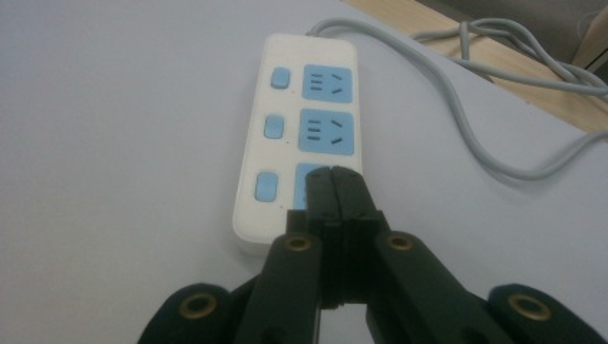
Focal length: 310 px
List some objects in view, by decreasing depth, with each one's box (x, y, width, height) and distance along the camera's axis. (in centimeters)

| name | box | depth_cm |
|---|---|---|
| gray power cable | [412, 19, 196, 83] | 31.1 |
| gray power cable | [307, 19, 301, 162] | 26.3 |
| white power strip | [232, 34, 129, 221] | 20.2 |

